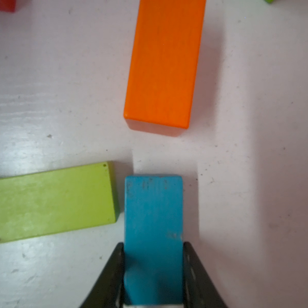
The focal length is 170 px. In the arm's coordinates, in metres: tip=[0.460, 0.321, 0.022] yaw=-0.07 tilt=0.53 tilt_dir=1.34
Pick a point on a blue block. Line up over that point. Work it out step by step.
Blue block: pixel (153, 208)
Going straight down, the gripper lands at: (157, 251)
Gap right in the picture ~ -0.004 m
Gap up in the picture ~ 0.026 m
Picture right, in the arm's axes = (cos(yaw), sin(yaw)) = (cos(-0.07), sin(-0.07)) = (0.998, -0.070)
Picture up, in the arm's axes = (-sin(yaw), cos(yaw)) = (0.070, 0.998)
Move = gap right * picture right + gap up * picture up = -0.004 * (0.998, -0.070) + 0.026 * (0.070, 0.998) = (-0.002, 0.026) m
New position = tip + move = (0.460, 0.321) + (-0.002, 0.026) = (0.458, 0.347) m
Distance to move = sqrt((-0.002)**2 + 0.026**2) = 0.026 m
Lined up before moving (within 0.02 m)? 0.026 >= 0.02, so no
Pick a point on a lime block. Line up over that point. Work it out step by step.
Lime block: pixel (52, 202)
Going straight down, the gripper lands at: (157, 251)
Gap right in the picture ~ -0.054 m
Gap up in the picture ~ 0.026 m
Picture right, in the arm's axes = (cos(yaw), sin(yaw)) = (cos(-0.07), sin(-0.07)) = (0.998, -0.070)
Picture up, in the arm's axes = (-sin(yaw), cos(yaw)) = (0.070, 0.998)
Move = gap right * picture right + gap up * picture up = -0.054 * (0.998, -0.070) + 0.026 * (0.070, 0.998) = (-0.052, 0.030) m
New position = tip + move = (0.460, 0.321) + (-0.052, 0.030) = (0.408, 0.351) m
Distance to move = sqrt((-0.052)**2 + 0.030**2) = 0.060 m
Lined up before moving (within 0.02 m)? 0.060 >= 0.02, so no
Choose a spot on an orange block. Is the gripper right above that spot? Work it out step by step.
Orange block: pixel (162, 61)
Going straight down, the gripper lands at: (157, 251)
Gap right in the picture ~ -0.001 m
Gap up in the picture ~ 0.088 m
Picture right, in the arm's axes = (cos(yaw), sin(yaw)) = (cos(-0.07), sin(-0.07)) = (0.998, -0.070)
Picture up, in the arm's axes = (-sin(yaw), cos(yaw)) = (0.070, 0.998)
Move = gap right * picture right + gap up * picture up = -0.001 * (0.998, -0.070) + 0.088 * (0.070, 0.998) = (0.005, 0.088) m
New position = tip + move = (0.460, 0.321) + (0.005, 0.088) = (0.465, 0.409) m
Distance to move = sqrt(0.005**2 + 0.088**2) = 0.088 m
Lined up (within 0.02 m)? 0.088 >= 0.02, so no
